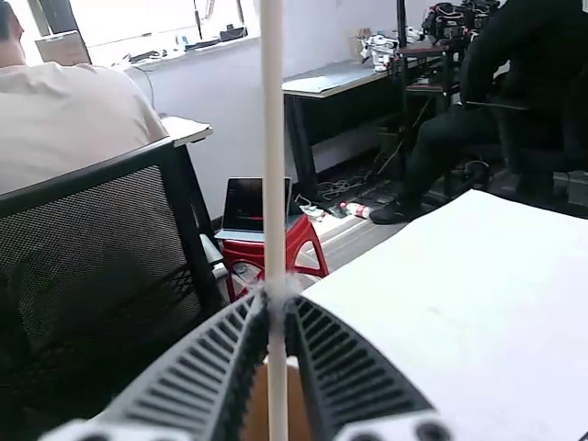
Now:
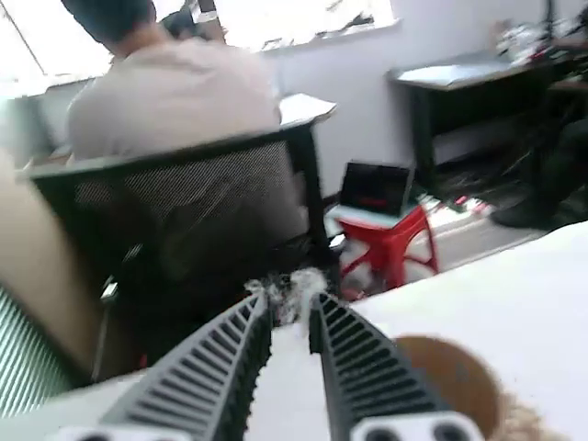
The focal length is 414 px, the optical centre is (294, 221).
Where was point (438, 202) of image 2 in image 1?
[322, 211]
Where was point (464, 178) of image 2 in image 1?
[343, 184]
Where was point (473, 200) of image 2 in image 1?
[352, 204]
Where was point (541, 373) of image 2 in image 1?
[409, 361]
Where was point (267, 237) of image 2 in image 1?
[143, 277]
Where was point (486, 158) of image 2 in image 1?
[358, 164]
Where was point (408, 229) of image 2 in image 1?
[294, 241]
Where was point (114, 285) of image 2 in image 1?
out of view
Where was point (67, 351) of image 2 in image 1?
out of view
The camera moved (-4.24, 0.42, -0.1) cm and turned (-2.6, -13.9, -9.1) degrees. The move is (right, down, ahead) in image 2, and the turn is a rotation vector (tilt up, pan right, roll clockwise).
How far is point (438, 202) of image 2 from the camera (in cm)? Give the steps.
Same point in image 1: (322, 211)
Lens distortion: small
Without the rotation = (322, 211) rotated by (2.6, 13.9, 9.1) degrees = (429, 204)
Shift in x = 429 - 438 = -9 px, too small to triangulate
Depth ≈ 218.2 cm
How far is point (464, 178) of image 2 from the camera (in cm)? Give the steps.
Same point in image 1: (343, 184)
Lens distortion: small
Without the rotation = (343, 184) rotated by (2.6, 13.9, 9.1) degrees = (457, 179)
Shift in x = 457 - 464 = -7 px, too small to triangulate
Depth ≈ 238.2 cm
